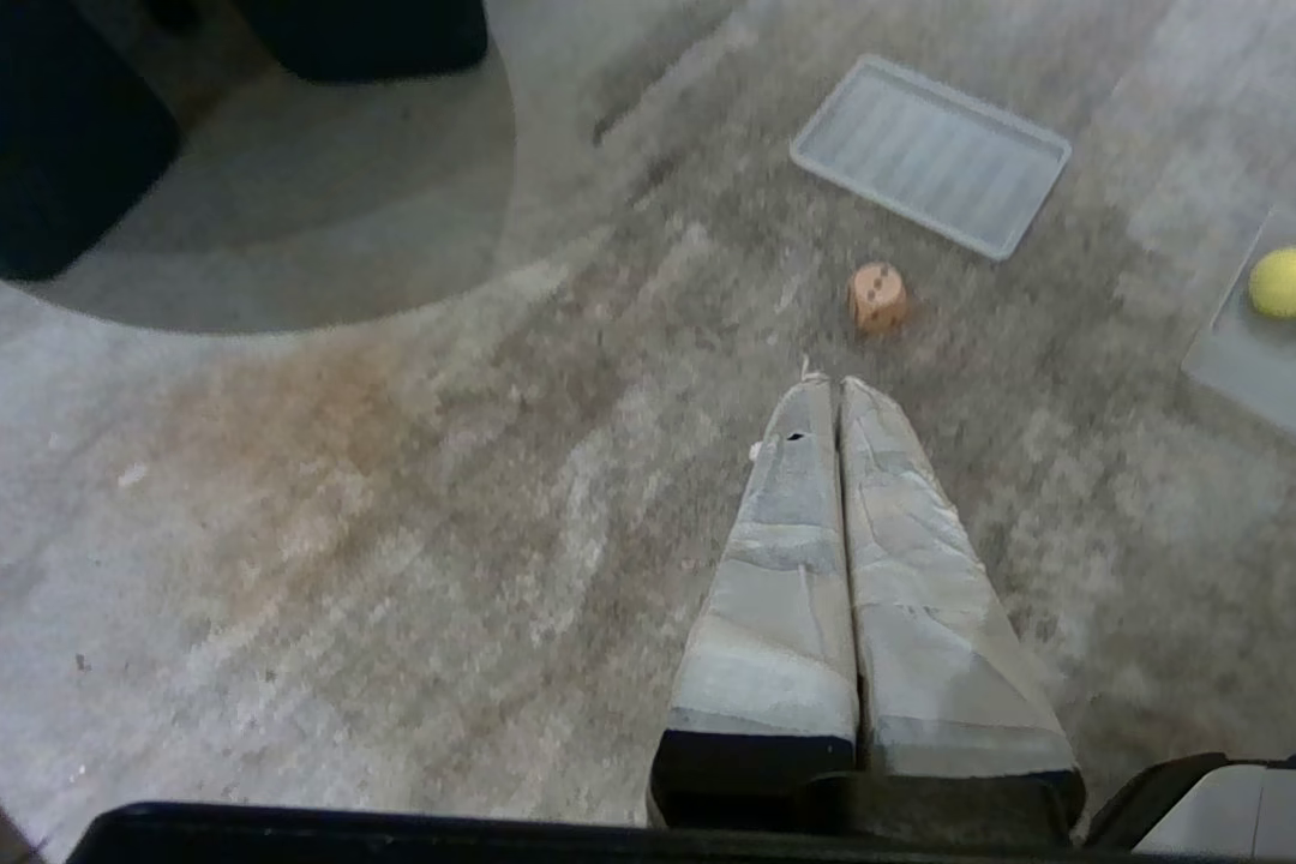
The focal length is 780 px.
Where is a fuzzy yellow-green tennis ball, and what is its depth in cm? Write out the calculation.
Pixel: (1289, 277)
Endpoints: (1288, 247), (1288, 317)
Size in the image = 317 - 247 = 70 px
Real size ≈ 6.8 cm
Distance from the camera = focal length × real size / size in the image = 780 × 6.8 / 70 = 75.8 cm
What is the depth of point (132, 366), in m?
0.782
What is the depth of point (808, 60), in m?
0.936
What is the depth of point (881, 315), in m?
0.756
